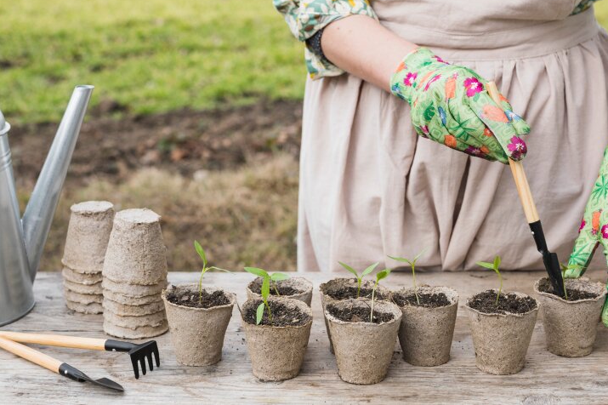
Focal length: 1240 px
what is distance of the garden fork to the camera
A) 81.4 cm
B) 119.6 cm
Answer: B)
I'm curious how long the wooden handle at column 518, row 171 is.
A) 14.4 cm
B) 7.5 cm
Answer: A)
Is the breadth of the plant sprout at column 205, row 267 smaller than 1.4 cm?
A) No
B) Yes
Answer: A)
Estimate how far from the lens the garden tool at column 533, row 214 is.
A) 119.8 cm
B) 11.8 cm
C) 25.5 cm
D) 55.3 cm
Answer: A)
